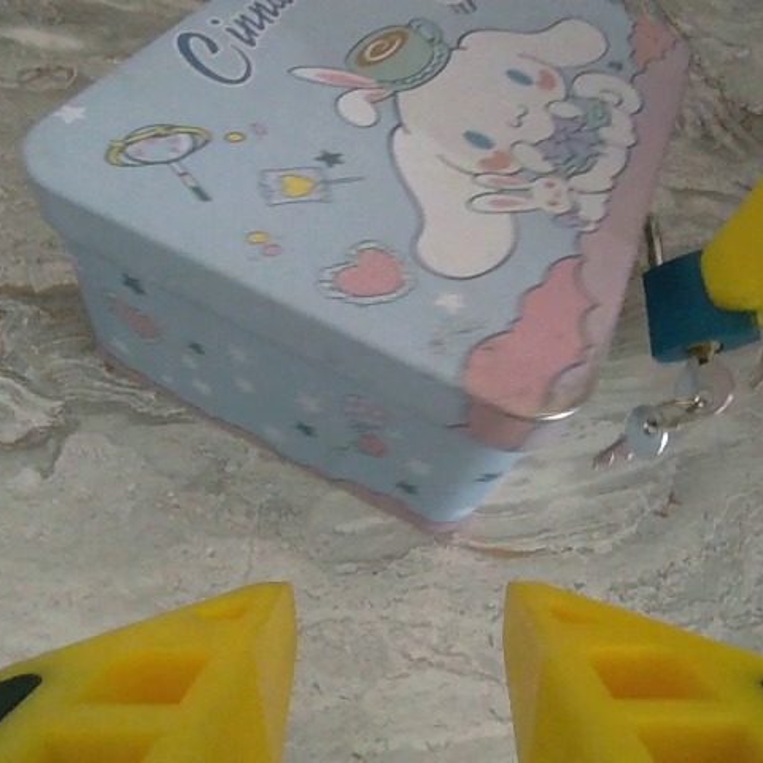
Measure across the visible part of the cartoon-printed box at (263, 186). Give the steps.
Physical size ≈ 13.0 cm
Endpoints: (45, 120), (622, 295)
Apparent size = sqrt((622 - 45)^2 + (295 - 120)^2) = 603 px
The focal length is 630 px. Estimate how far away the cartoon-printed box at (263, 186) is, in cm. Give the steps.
Depth = focal length * physical size / apparent size = 630 * 13.0 / 603 = 13.6 cm
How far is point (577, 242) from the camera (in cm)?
14.3
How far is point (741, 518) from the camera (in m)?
0.20
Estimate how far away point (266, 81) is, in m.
0.15
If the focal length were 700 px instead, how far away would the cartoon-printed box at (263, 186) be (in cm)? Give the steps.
Depth = focal length * physical size / apparent size = 700 * 13.0 / 603 = 15.1 cm
